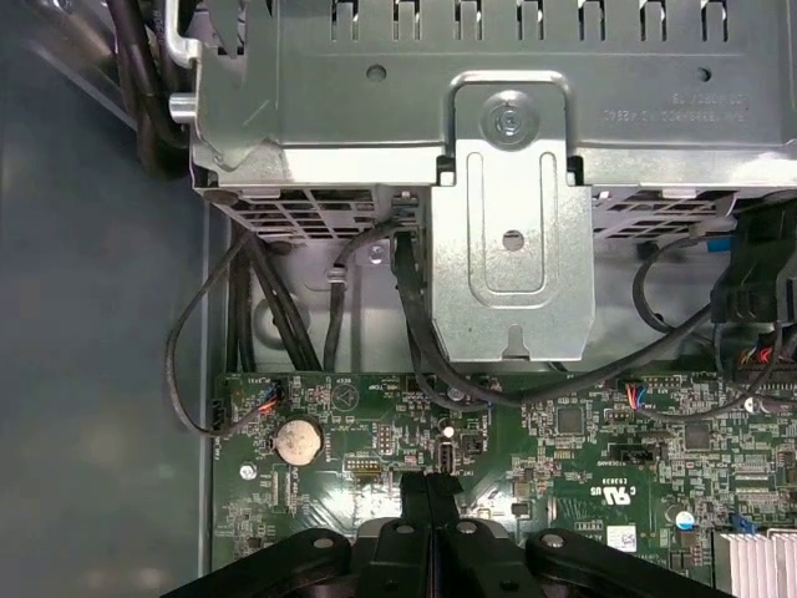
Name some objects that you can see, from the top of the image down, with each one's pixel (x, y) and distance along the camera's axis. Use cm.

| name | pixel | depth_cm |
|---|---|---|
| black cable | [128, 21] | 12.3 |
| silver screw | [508, 121] | 14.9 |
| black cable | [389, 227] | 19.7 |
| silver screw | [376, 254] | 24.0 |
| silver metal bracket | [512, 267] | 14.6 |
| black cable | [240, 270] | 24.3 |
| black plastic connector | [759, 284] | 16.0 |
| black cable | [410, 287] | 15.8 |
| black cable | [288, 320] | 23.7 |
| black cable | [655, 322] | 21.3 |
| black cable | [761, 379] | 21.3 |
| black cable | [432, 395] | 22.4 |
| green circuit board | [584, 462] | 22.3 |
| silver screw | [248, 471] | 22.2 |
| silver screw | [553, 541] | 10.6 |
| silver heat sink | [747, 566] | 21.3 |

